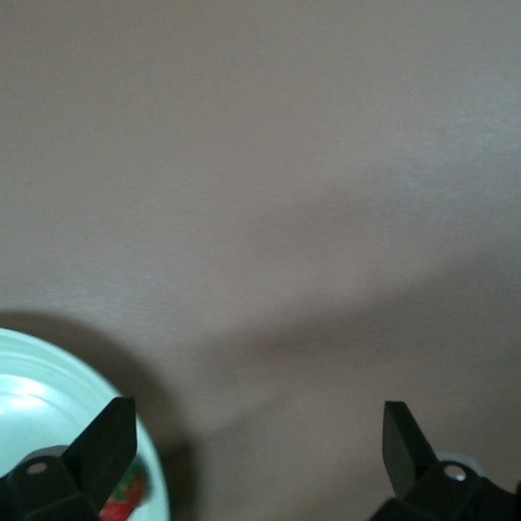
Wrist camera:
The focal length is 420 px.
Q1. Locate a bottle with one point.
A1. I don't see a bottle.

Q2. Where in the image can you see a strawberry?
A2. (125, 494)

